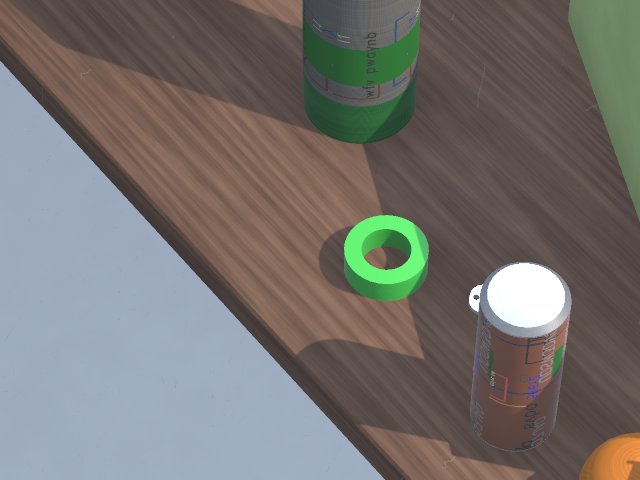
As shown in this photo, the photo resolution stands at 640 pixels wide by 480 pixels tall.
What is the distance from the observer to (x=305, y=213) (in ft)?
5.75

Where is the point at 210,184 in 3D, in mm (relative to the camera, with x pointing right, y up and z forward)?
(-72, 36, 1768)

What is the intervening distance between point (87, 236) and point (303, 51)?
99.7cm

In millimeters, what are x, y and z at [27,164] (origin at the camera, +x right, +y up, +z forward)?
(-302, 78, 2777)

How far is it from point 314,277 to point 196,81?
0.18 m

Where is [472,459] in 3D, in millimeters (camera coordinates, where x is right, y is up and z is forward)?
(93, -134, 1645)

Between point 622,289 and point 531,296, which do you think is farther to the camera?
point 622,289

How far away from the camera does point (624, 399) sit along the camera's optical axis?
1671mm

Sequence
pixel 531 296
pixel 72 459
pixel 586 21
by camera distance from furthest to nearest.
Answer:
pixel 72 459, pixel 586 21, pixel 531 296

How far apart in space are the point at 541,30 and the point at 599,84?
7.4 cm

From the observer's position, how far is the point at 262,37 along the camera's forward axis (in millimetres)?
1841

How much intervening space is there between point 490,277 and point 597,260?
0.19m

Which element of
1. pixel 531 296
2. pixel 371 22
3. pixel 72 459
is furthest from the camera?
pixel 72 459

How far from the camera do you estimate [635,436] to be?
158.5cm

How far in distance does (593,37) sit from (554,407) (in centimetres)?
28.8

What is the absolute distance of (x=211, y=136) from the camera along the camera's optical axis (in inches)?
70.52

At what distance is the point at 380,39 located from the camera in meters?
1.70

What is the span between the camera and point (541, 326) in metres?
1.54

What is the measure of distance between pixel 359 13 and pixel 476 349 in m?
0.23

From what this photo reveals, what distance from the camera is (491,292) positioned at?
5.101 ft

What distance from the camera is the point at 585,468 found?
1587 mm
